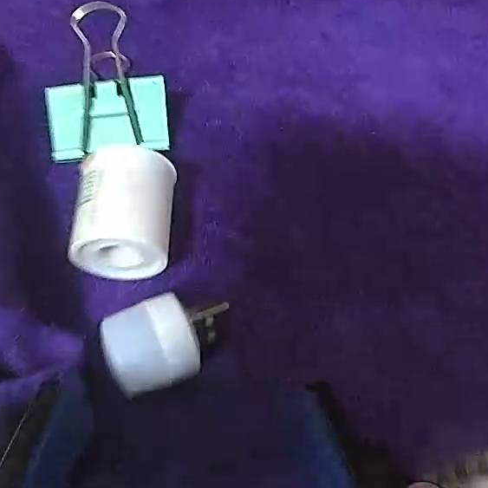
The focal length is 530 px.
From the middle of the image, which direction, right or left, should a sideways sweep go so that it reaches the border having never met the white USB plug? right
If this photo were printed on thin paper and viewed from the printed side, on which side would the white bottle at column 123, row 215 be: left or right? left
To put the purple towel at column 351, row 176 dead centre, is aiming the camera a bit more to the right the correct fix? yes
